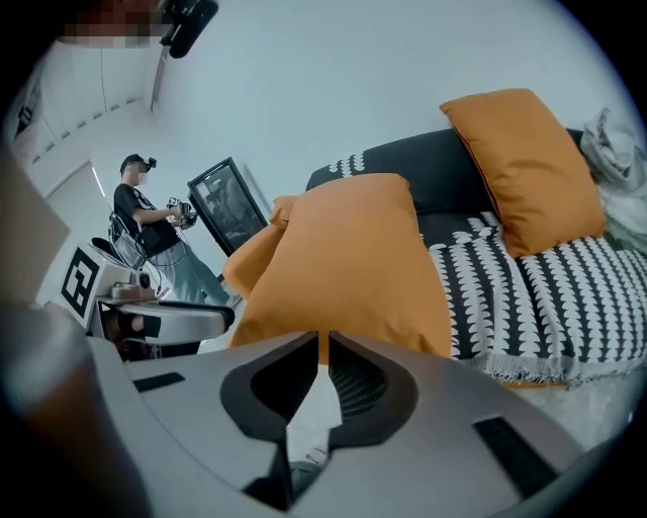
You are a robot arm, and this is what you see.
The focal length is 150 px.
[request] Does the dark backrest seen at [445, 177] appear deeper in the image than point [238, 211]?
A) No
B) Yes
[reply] A) No
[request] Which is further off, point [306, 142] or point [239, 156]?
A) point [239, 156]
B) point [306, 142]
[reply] A) point [239, 156]
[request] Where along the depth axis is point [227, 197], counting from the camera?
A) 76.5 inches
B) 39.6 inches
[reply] B) 39.6 inches
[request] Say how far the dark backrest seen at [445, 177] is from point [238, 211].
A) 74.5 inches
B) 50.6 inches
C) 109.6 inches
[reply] B) 50.6 inches
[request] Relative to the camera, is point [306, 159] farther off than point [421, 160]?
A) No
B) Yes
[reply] B) Yes
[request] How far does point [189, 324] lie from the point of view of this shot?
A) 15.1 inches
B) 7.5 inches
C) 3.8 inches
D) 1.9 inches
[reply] C) 3.8 inches
